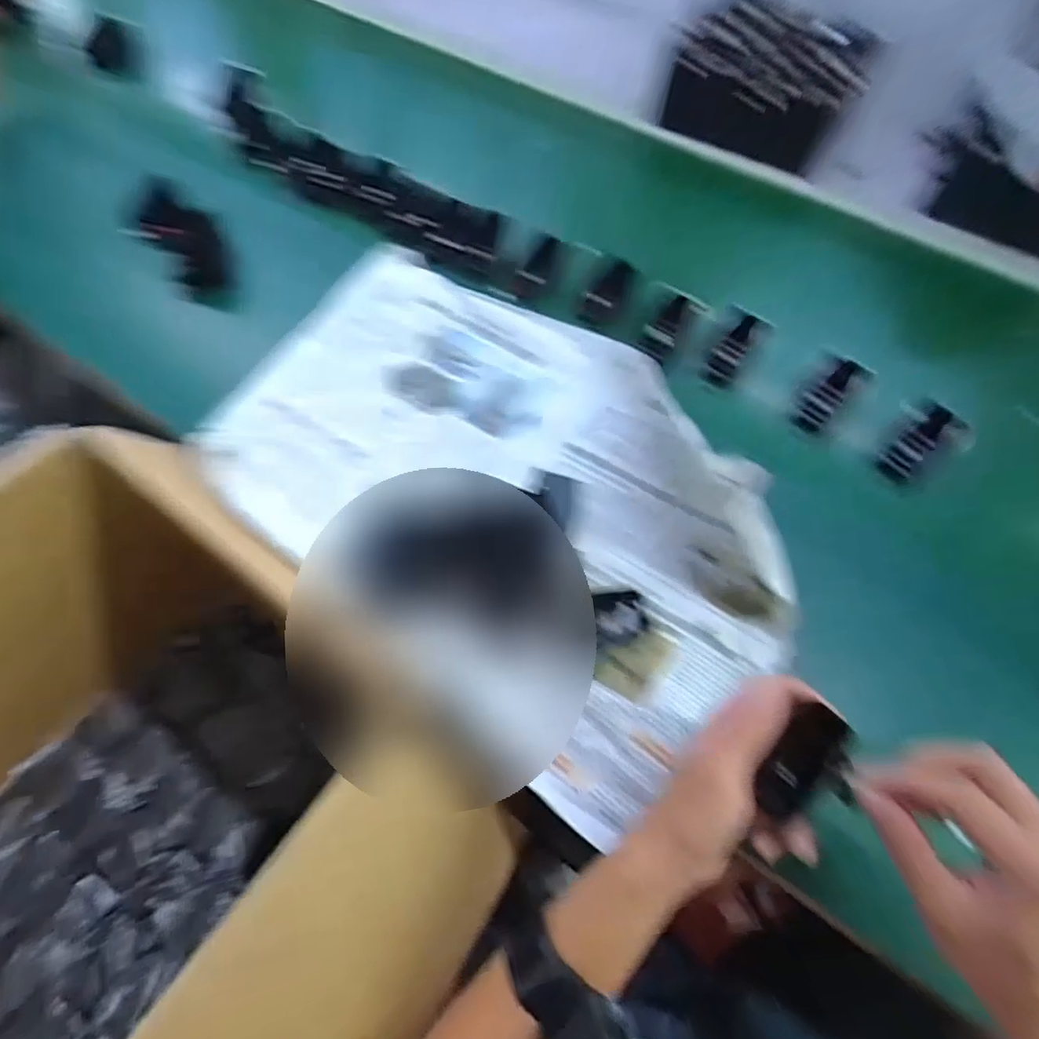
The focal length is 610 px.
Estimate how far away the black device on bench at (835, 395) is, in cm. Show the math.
Opposite edges: (854, 360), (799, 429)
True size ≈ 8.6 cm
Apparent size = √((854 - 799)² + (429 - 360)²) = 88 px
Depth = focal length × true size / apparent size = 610 × 8.6 / 88 = 59.6 cm
